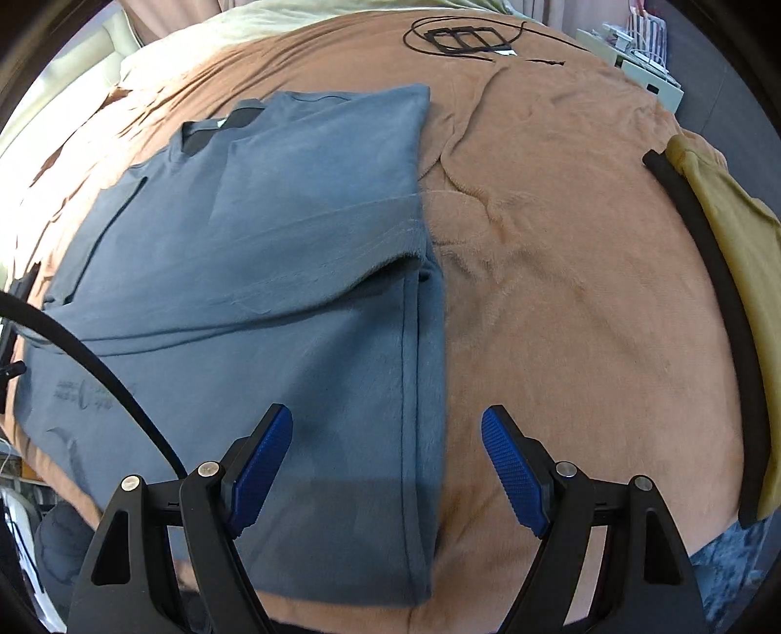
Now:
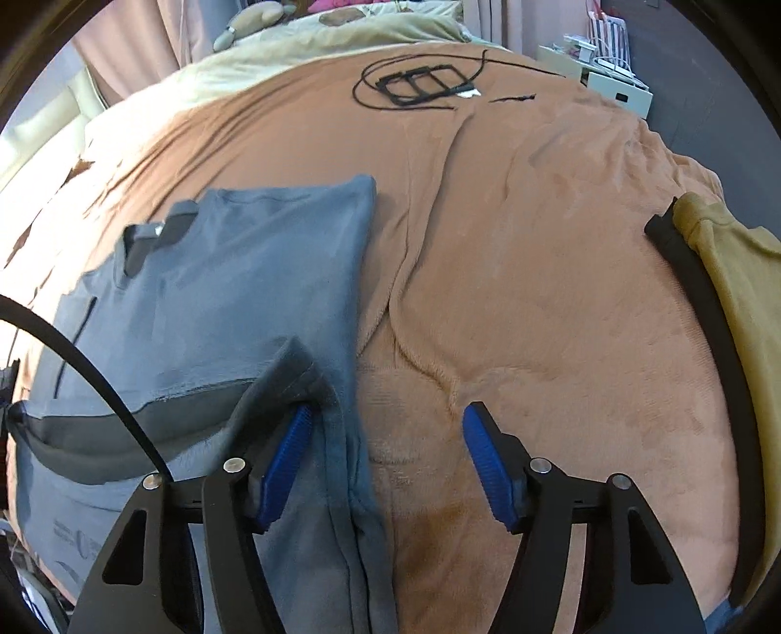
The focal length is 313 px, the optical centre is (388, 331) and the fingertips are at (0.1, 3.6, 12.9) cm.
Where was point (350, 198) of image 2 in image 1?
[411, 95]
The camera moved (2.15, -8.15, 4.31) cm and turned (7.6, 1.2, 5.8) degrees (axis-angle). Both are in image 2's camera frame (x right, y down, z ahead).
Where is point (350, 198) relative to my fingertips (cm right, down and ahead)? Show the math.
Same point in image 1: (411, 95)
Lens distortion: too large to triangulate
Estimated depth ≈ 21.1 cm
Right of the camera ≈ -2.8 cm
Down from the camera ≈ -9.6 cm
Offset = (right, down, depth) − fingertips = (-2.8, -9.6, 21.1) − (0.1, 3.6, 12.9) = (-2.9, -13.2, 8.2) cm
Is that point where the fingertips would close? no
